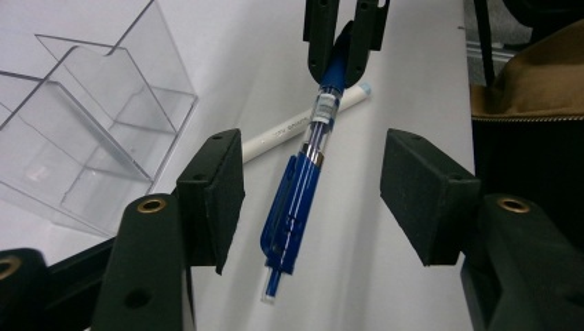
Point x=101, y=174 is 47 mm above the table.
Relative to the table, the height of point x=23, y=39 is 83 mm.
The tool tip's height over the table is 87 mm.
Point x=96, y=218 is 30 mm above the table.
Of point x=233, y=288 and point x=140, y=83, point x=233, y=288 is lower.
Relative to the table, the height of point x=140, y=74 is 64 mm.
